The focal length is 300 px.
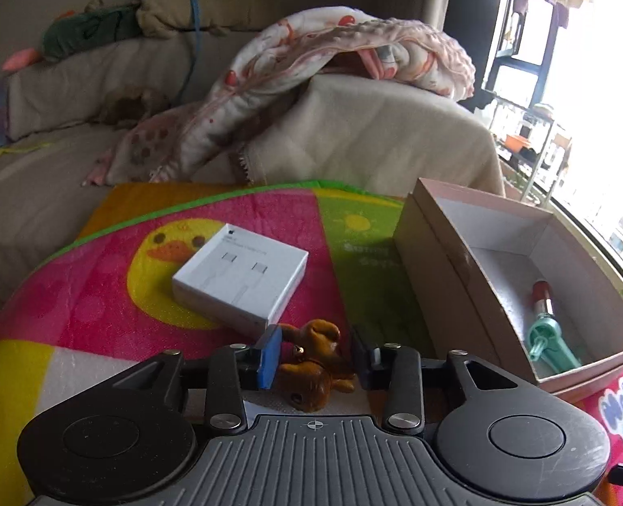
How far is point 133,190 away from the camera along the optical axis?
0.301 m

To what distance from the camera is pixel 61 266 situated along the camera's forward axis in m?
0.187

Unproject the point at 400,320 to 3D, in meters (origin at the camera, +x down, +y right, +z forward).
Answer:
(0.048, 0.064, 0.206)

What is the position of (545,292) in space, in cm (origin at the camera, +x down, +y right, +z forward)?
(3.7, 23.1, 23.2)

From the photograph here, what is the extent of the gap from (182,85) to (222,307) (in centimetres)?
85.4

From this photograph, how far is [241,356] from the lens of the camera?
0.308 feet

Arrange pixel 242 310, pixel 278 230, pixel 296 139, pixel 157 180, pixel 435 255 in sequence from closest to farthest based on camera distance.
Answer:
pixel 242 310, pixel 435 255, pixel 278 230, pixel 296 139, pixel 157 180

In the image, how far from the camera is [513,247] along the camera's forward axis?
295mm

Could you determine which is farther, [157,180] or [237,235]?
[157,180]

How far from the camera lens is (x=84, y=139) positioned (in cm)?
57.2

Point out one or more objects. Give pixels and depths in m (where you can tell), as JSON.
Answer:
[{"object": "small brown animal figurine", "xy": [313, 373], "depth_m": 0.125}, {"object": "white cable box", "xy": [240, 276]}]

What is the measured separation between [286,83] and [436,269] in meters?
0.266

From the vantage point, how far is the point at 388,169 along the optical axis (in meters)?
0.355

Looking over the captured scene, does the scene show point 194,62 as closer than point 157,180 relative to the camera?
No

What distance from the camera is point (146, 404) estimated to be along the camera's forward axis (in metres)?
0.060

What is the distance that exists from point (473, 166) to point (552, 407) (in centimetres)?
37.3

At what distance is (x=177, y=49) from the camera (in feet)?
2.235

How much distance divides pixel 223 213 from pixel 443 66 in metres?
0.359
